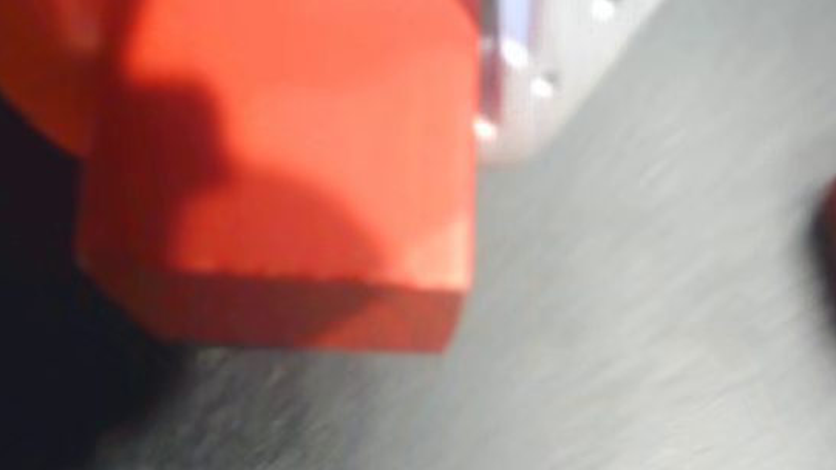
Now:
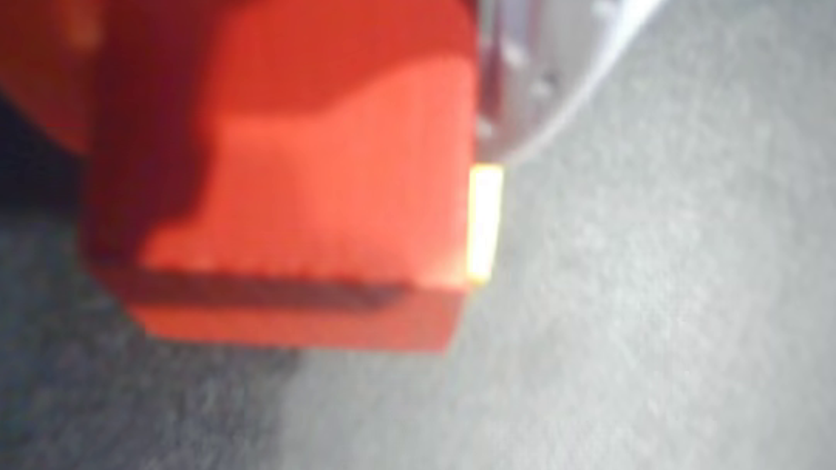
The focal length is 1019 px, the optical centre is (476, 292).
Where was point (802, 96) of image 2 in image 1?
out of view
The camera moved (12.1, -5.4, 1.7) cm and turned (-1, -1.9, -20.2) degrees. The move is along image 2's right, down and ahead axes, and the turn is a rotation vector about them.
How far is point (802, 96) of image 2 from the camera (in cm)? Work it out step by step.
Same point in image 1: out of view, so can't triangulate
Depth ≈ 17.9 cm
